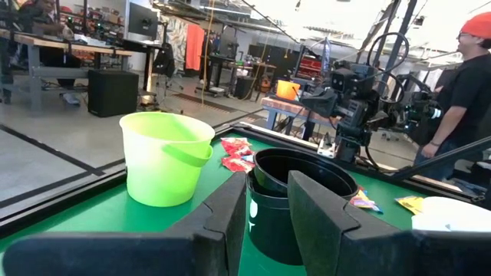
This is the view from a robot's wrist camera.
> Find the depth of the black bucket at (271, 234).
12.3 in.
> For alignment with the black bucket at (271, 234), is a rightward move of the end effector required?
yes
